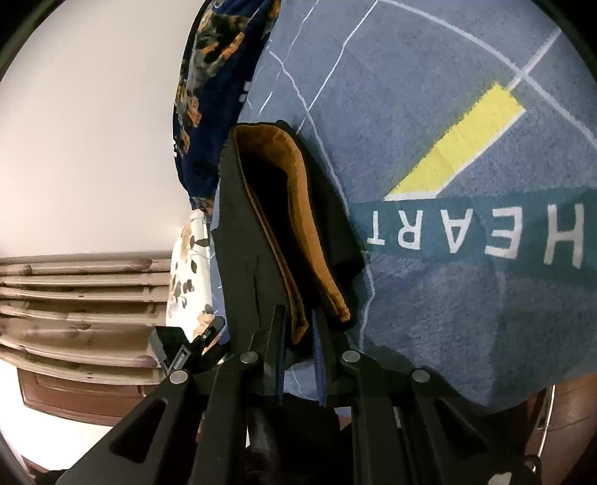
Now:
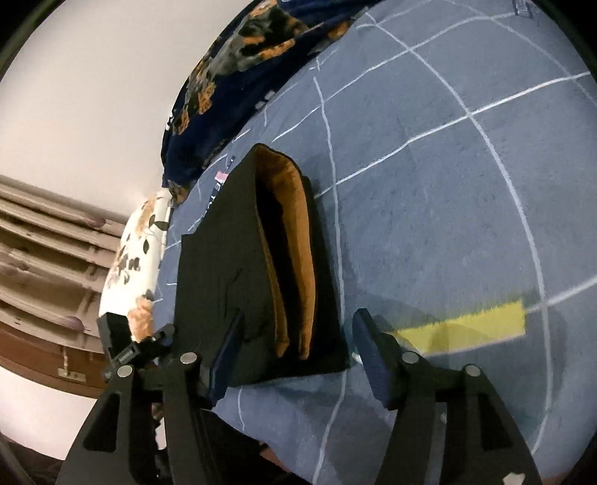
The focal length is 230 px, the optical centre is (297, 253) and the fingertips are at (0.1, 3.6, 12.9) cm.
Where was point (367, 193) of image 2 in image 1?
[331, 99]
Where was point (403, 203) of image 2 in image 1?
[357, 85]
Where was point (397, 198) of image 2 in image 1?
[351, 85]
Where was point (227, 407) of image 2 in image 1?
[288, 387]
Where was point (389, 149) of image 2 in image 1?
[334, 60]
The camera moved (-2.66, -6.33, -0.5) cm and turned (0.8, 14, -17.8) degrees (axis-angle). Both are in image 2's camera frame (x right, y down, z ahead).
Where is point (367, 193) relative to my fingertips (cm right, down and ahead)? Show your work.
Match in image 1: (331, 99)
Lens distortion: too large to triangulate
Depth by eye ≈ 15.6 cm
Right of the camera ≈ 5.1 cm
Down from the camera ≈ -4.3 cm
Offset = (right, down, depth) − fingertips = (5.1, -4.3, 15.6) − (0.1, 3.6, 12.9) = (5.0, -7.9, 2.7) cm
If I closed now, would that point be between the fingertips? no
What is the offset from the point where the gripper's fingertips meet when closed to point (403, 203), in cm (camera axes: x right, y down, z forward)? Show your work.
Match in image 1: (357, 85)
Lens distortion: too large to triangulate
Depth by eye ≈ 13.2 cm
Right of the camera ≈ 6.7 cm
Down from the camera ≈ -3.1 cm
Offset = (right, down, depth) − fingertips = (6.7, -3.1, 13.2) − (0.1, 3.6, 12.9) = (6.6, -6.7, 0.3) cm
If I closed now, would that point be between the fingertips? no
